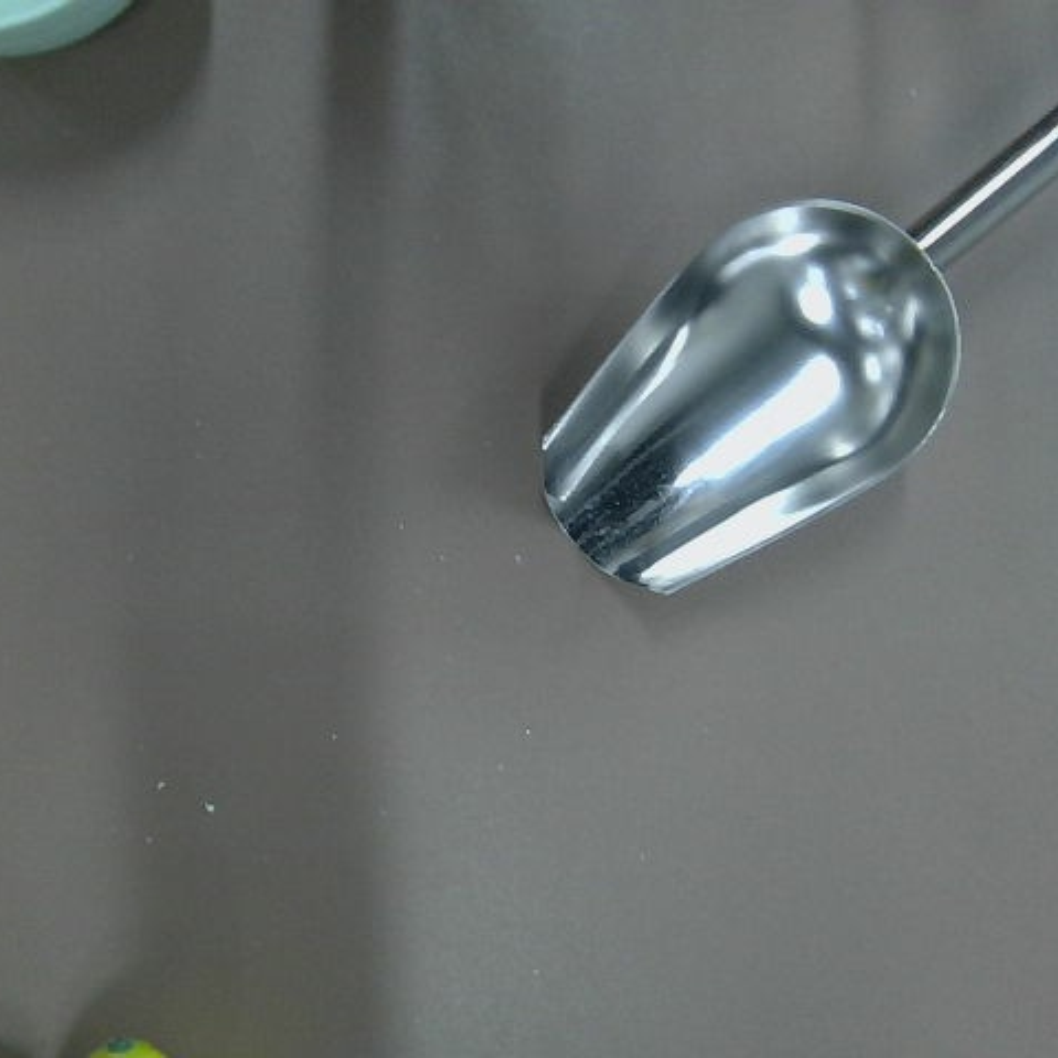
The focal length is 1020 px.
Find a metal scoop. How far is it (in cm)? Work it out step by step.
Pixel: (790, 369)
Edges: (782, 208), (950, 392)
Span in pixels = √((950 − 782)² + (392 − 208)²) = 249 px
True span ≈ 8.2 cm
Distance from the camera = focal length × true span ÷ span in pixels = 1020 × 8.2 ÷ 249 = 33.6 cm
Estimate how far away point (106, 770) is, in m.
0.37
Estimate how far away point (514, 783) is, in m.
0.37
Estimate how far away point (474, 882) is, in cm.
37.2
